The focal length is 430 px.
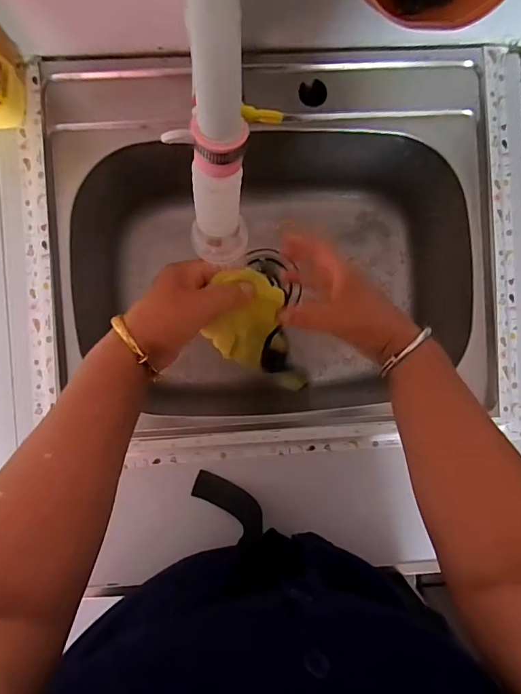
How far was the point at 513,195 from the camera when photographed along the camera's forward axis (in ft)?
1.676

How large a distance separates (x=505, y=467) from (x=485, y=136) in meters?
0.387

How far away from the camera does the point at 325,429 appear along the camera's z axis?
1.584 feet

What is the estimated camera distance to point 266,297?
1.232ft

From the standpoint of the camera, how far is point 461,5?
33.5cm

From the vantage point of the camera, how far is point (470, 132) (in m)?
0.501

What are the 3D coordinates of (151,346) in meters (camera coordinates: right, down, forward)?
(-0.082, 0.000, 0.322)

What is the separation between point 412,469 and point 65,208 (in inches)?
17.34

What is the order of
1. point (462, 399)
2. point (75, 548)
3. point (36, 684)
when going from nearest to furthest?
1. point (36, 684)
2. point (75, 548)
3. point (462, 399)

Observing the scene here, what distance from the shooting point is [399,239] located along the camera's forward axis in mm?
650

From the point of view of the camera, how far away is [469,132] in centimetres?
50.1

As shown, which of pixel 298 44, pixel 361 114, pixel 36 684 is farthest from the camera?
pixel 361 114

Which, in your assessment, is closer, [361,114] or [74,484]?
[74,484]

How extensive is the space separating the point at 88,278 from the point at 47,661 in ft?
1.235

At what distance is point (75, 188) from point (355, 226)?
0.395m

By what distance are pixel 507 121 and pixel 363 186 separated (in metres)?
0.179

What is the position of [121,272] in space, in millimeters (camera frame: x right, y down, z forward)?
(-178, -95, 551)

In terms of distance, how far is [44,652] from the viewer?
0.241 meters

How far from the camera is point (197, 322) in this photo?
0.339 meters

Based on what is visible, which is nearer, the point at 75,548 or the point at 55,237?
the point at 75,548

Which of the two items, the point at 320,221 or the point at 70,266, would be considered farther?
the point at 320,221

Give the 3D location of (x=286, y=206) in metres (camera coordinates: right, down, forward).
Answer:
(0.039, -0.210, 0.648)

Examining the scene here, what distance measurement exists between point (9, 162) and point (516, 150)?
576mm
